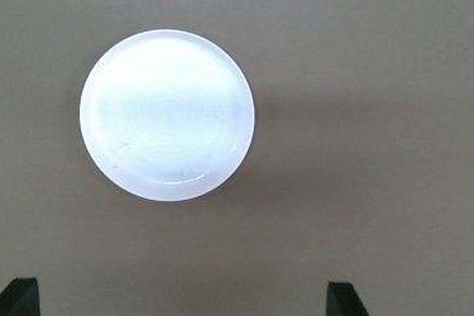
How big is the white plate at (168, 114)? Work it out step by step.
Real span ≈ 18.5 cm
Edges: (80, 115), (254, 115)
Span in the image = 254 − 80 = 174 px
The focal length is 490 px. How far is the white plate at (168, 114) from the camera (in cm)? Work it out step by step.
Distance from the camera = focal length × real span / span in the image = 490 × 18.5 / 174 = 52.1 cm
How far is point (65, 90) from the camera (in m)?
0.528
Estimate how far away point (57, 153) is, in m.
0.541
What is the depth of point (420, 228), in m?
0.551
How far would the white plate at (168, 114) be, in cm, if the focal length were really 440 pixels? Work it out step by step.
Distance from the camera = focal length × real span / span in the image = 440 × 18.5 / 174 = 46.8 cm
